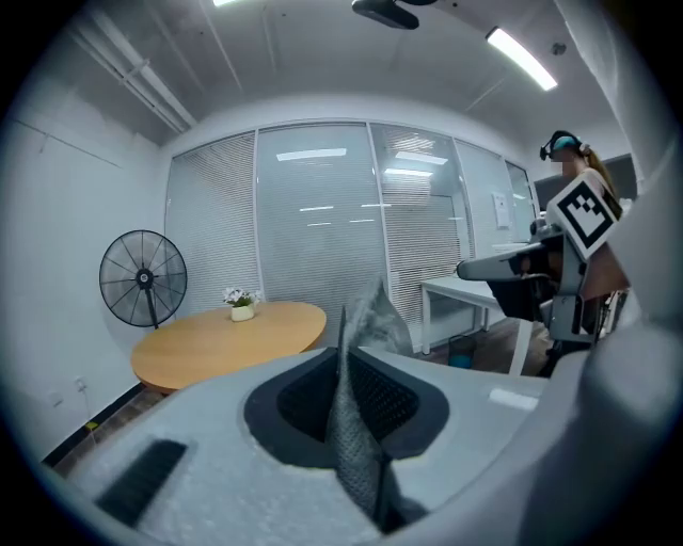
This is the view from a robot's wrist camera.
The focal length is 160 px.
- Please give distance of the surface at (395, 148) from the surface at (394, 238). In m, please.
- 0.93 metres
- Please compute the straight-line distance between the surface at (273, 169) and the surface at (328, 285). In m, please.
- 1.13 metres
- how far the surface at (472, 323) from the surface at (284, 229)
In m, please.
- 2.27 metres
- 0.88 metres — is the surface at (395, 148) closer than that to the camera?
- no
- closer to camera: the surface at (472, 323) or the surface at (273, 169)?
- the surface at (273, 169)
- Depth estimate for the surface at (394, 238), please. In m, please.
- 1.38 metres
